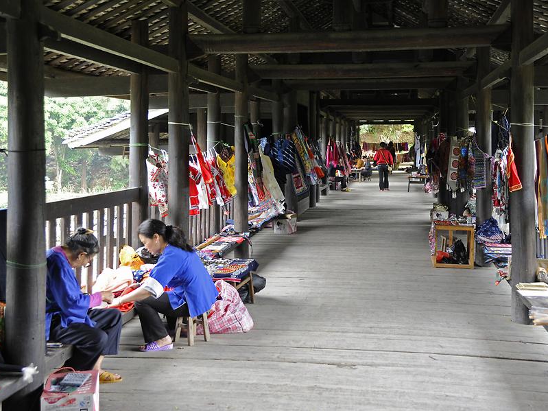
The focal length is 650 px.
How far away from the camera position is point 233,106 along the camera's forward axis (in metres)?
11.2

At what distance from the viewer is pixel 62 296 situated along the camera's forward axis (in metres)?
3.83

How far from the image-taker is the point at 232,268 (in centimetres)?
628

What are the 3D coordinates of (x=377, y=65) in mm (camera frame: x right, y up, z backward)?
(1530, 2067, -9599)

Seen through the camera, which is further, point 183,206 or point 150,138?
point 150,138

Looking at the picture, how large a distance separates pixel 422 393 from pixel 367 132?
37296 mm

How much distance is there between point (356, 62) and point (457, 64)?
1.48 m

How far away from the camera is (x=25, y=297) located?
335cm

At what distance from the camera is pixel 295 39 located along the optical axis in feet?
21.7

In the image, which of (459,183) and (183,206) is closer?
(183,206)

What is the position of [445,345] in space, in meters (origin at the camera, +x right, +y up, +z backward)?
(1.31, -1.07, -4.96)

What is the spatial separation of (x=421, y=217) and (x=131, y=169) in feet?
25.2

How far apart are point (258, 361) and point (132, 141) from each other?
289 centimetres

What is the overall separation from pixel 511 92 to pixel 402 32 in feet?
4.02

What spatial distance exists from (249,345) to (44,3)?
2832 mm

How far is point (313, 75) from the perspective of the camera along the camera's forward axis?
9798 millimetres

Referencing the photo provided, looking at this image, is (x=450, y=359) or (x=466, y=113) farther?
(x=466, y=113)

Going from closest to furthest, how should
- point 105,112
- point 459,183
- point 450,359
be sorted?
point 450,359 < point 459,183 < point 105,112

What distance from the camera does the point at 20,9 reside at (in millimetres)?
3219

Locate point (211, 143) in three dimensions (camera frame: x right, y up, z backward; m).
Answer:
(-0.86, 0.85, -8.96)

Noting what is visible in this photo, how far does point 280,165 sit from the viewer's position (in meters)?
10.5

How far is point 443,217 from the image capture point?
9588mm

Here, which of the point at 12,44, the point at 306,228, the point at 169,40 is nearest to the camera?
the point at 12,44
